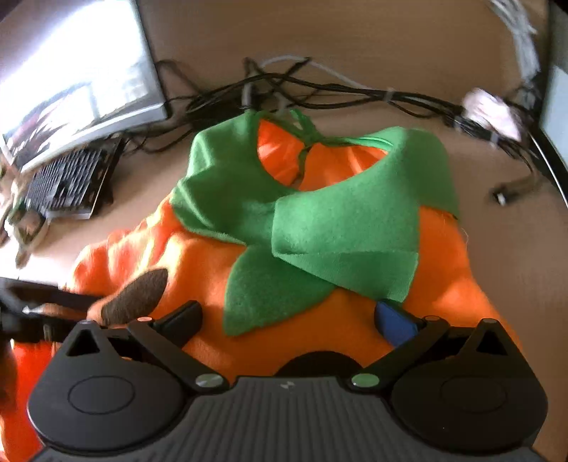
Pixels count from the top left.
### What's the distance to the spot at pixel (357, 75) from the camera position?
301 mm

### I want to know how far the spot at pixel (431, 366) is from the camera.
58 mm

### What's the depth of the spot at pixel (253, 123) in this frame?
223 mm

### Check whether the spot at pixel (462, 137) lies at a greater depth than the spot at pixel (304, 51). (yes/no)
no

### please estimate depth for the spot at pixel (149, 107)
221 mm

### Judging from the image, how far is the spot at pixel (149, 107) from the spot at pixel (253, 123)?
116 mm

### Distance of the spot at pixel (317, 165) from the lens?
228 mm

